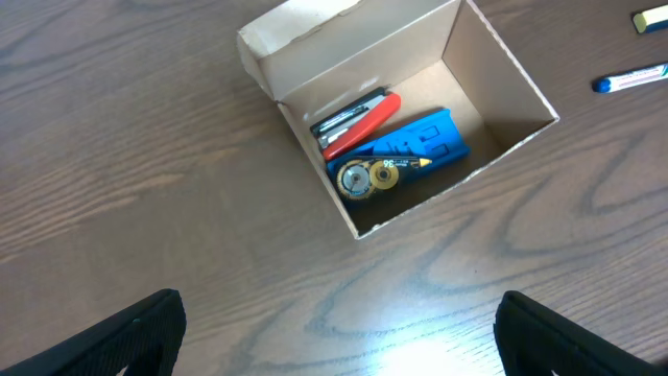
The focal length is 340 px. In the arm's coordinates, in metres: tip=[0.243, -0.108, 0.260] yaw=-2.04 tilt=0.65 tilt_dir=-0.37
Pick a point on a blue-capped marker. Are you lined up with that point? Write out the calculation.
Blue-capped marker: at (611, 84)
Going straight down, the gripper lands at: (355, 267)
Error right in the image ≈ 0.269 m
Error up in the image ≈ 0.190 m
Image right, in the arm's axes = (cos(yaw), sin(yaw)) = (cos(-2.04), sin(-2.04)) = (-0.452, -0.892)
Image up, in the arm's axes = (-sin(yaw), cos(yaw)) = (0.892, -0.452)
Move = error right · image right + error up · image up = 0.269 · (-0.452, -0.892) + 0.190 · (0.892, -0.452) = (0.048, -0.326) m
Goal = tip + move = (0.243, -0.108) + (0.048, -0.326) = (0.291, -0.434) m
Length of the move = √(0.048² + (-0.326)²) = 0.330 m
Lined up (within 0.02 m)? 0.330 ≥ 0.02, so no
